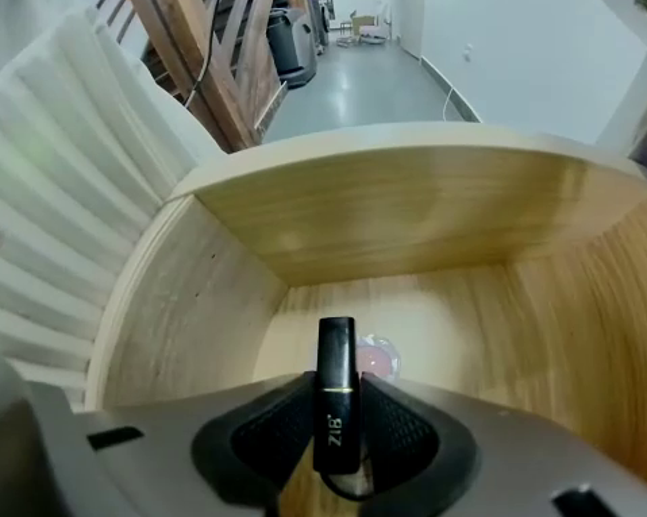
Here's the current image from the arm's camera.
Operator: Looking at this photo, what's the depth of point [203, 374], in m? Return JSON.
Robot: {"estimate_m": 0.085}
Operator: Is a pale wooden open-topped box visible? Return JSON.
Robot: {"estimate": true}
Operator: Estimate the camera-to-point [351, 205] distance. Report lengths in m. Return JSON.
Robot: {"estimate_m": 0.077}
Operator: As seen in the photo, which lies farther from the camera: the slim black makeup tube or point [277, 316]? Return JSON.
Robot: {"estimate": "point [277, 316]"}
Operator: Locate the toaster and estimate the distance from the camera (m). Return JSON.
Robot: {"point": null, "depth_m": null}
